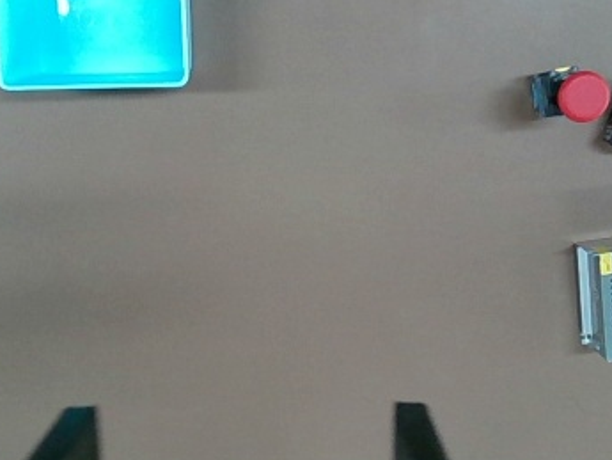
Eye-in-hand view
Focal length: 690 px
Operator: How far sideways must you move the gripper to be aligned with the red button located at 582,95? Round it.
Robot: Right 23 cm.
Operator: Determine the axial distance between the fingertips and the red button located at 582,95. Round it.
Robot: 36 cm.
